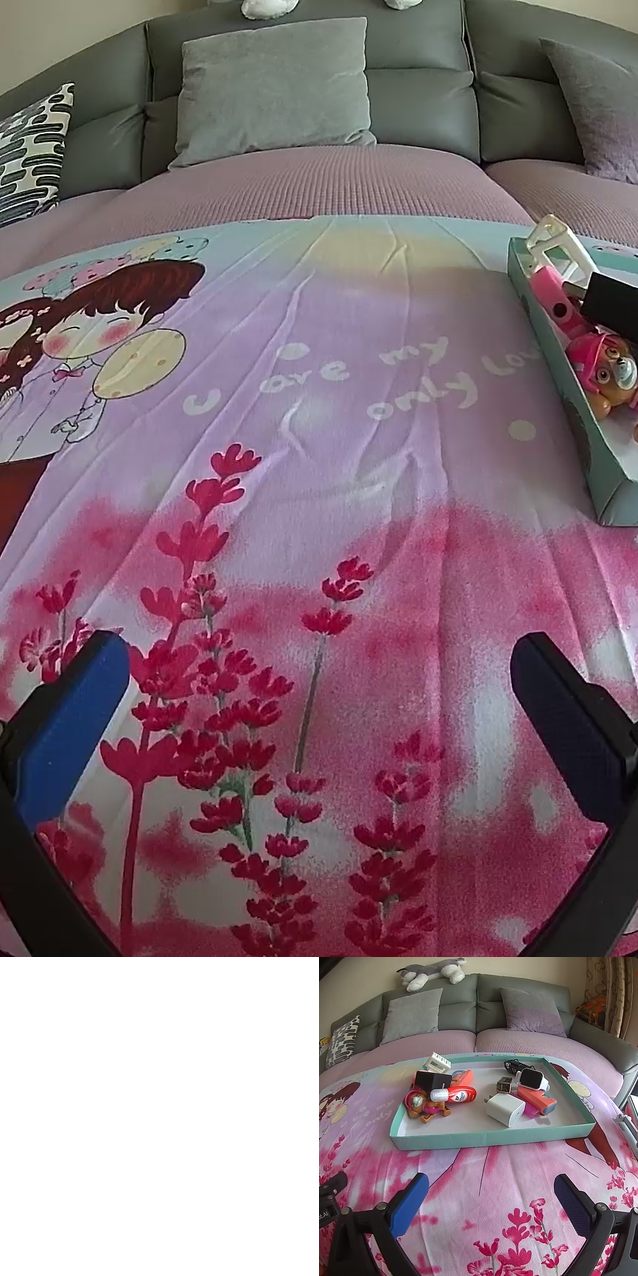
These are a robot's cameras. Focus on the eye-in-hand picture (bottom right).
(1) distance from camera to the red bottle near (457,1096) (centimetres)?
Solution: 22.7 centimetres
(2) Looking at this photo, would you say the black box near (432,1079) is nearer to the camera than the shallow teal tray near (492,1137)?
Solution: nope
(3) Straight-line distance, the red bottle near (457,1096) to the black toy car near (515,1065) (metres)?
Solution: 0.158 metres
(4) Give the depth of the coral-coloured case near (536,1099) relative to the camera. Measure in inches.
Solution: 8.9 inches
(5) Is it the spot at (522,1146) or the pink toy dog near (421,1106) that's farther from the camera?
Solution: the pink toy dog near (421,1106)
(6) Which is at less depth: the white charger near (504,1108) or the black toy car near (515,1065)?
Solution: the white charger
